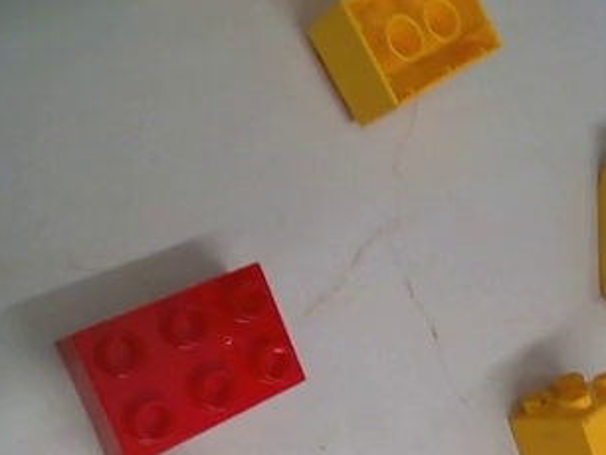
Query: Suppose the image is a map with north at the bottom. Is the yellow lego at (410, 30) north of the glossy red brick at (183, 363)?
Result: No.
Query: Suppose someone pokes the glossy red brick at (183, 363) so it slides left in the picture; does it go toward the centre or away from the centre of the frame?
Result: Away from the centre.
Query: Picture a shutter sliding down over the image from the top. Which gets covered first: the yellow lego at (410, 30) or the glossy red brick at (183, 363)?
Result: The yellow lego.
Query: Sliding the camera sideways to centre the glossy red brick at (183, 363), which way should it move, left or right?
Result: Left.
